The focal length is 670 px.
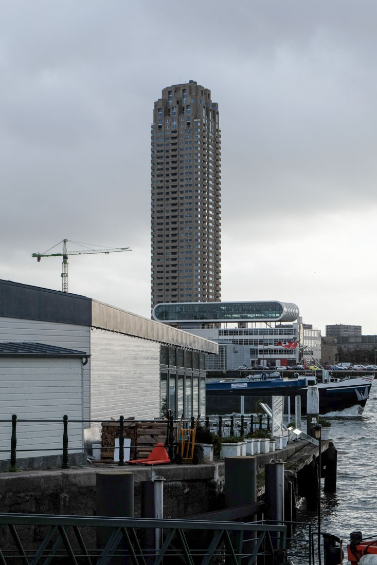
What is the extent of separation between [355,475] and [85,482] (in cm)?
2376

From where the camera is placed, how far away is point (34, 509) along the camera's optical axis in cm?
1370

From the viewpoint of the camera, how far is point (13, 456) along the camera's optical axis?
14.9 metres

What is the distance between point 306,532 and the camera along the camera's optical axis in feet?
76.2

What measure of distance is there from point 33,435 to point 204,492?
15.0 ft

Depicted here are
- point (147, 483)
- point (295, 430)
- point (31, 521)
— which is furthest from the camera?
point (295, 430)

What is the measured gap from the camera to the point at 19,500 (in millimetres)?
13570

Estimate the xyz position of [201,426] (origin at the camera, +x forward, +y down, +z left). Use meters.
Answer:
(21.97, 4.75, -0.42)

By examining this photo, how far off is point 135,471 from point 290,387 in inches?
2422

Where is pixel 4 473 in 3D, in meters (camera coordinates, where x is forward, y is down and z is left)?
(14.19, 4.08, 3.93)

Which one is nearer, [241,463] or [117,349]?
[241,463]

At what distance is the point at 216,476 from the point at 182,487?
0.94 meters

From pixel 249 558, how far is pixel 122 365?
9640 mm

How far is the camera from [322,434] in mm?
31391

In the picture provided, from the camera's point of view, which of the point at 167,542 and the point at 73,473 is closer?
the point at 167,542

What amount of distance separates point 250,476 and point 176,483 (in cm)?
181

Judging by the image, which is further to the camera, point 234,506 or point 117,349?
point 117,349

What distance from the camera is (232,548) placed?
32.2 ft

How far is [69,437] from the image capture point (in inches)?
697

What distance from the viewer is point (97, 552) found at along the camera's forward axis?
515 inches

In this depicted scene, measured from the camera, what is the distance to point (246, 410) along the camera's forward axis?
181ft

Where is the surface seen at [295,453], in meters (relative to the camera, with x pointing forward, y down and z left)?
(25.73, 6.61, -4.16)

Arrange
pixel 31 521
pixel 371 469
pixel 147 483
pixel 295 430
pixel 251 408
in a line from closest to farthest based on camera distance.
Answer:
pixel 31 521, pixel 147 483, pixel 295 430, pixel 371 469, pixel 251 408
